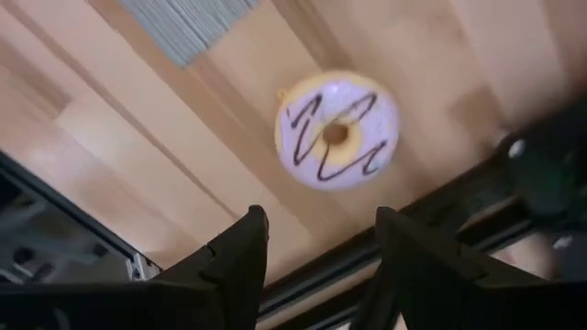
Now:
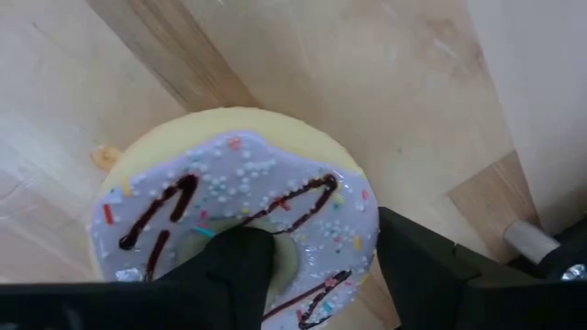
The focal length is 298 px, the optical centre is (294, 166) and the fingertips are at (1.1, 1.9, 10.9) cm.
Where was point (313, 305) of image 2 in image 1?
[369, 160]
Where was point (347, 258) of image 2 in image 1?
[385, 133]
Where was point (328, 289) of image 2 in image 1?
[377, 150]
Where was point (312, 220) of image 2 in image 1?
[367, 114]
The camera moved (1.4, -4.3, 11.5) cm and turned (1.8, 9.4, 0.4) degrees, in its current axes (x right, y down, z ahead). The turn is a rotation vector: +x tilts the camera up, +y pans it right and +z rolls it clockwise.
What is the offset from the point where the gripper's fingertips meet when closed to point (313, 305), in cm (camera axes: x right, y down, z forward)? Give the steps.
Match in image 1: (369, 160)
Lens distortion: small
With the camera's turn undone = (369, 160) rotated by (-1.8, -9.4, -0.4) degrees = (319, 169)
Shift in y = 169 - 305 = -136 px
Pixels from centre = 169 - 166 = 3 px
Depth = (focal length * move down - pixels from centre * move ahead) / shift = (298 * (-4.3) - 3 * 11.5) / (-136) = (-1281.4 - 34.5) / (-136) = -1315.9 / (-136) = 9.7 cm
Right of the camera = (x - centre x) * depth / focal length = (313 - 294) * 9.7 / 298 = 0.6 cm
Down from the camera = (y - centre y) * depth / focal length = (305 - 166) * 9.7 / 298 = 4.5 cm
From the fingertips = (right, down, depth) - fingertips = (0.6, 4.5, 9.7) - (1.1, 1.9, 10.9) = (-0.5, 2.6, -1.2) cm
Between the fingers? no
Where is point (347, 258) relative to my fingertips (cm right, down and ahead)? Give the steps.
Match in image 1: (385, 133)
Lens distortion: small
With the camera's turn undone = (385, 133) rotated by (-1.8, -9.4, -0.4) degrees = (333, 143)
Shift in y = 143 - 258 = -115 px
Pixels from centre = 143 - 166 = -23 px
Depth = (focal length * move down - pixels from centre * move ahead) / shift = (298 * (-4.3) - (-23) * 11.5) / (-115) = (-1281.4 - (-264.5)) / (-115) = -1016.9 / (-115) = 8.8 cm
Right of the camera = (x - centre x) * depth / focal length = (347 - 294) * 8.8 / 298 = 1.6 cm
Down from the camera = (y - centre y) * depth / focal length = (258 - 166) * 8.8 / 298 = 2.7 cm
From the fingertips = (right, down, depth) - fingertips = (1.6, 2.7, 8.8) - (1.1, 1.9, 10.9) = (0.5, 0.8, -2.1) cm
Between the fingers? yes
